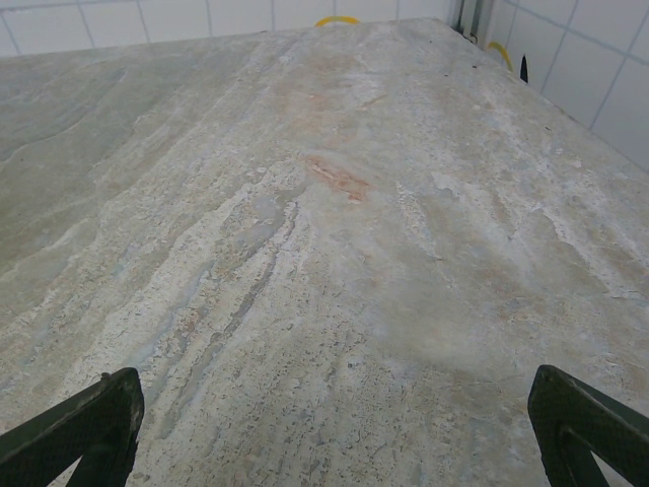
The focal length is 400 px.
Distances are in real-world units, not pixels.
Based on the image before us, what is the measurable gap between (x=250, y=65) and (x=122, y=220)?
22.5 centimetres

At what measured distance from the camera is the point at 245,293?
179 mm

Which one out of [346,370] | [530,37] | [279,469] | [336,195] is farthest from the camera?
[530,37]

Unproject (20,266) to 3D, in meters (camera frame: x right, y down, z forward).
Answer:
(-0.153, 0.011, 0.195)

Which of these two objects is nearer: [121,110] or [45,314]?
[45,314]

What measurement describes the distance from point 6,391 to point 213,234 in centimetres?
10.4

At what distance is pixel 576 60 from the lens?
0.348 m

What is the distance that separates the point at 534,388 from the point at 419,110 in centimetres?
24.9

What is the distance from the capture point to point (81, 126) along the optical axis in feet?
0.976

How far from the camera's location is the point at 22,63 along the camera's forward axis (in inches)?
15.70

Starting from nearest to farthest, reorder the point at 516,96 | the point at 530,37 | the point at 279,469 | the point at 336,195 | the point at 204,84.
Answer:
1. the point at 279,469
2. the point at 336,195
3. the point at 516,96
4. the point at 204,84
5. the point at 530,37

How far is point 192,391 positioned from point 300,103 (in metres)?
0.236

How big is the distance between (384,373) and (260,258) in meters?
0.082

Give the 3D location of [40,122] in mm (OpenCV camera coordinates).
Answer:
(-223, -94, 304)

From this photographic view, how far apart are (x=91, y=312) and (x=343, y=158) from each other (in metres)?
0.164

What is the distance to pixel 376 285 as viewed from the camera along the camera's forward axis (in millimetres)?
181

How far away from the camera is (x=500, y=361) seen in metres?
0.152

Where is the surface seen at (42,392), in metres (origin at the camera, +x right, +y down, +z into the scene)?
(-0.108, 0.056, 0.148)

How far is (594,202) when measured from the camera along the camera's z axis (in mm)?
218

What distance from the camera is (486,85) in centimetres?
32.9

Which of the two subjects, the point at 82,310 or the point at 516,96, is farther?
the point at 516,96

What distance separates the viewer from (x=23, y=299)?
0.180m

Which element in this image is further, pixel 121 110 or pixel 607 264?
pixel 121 110
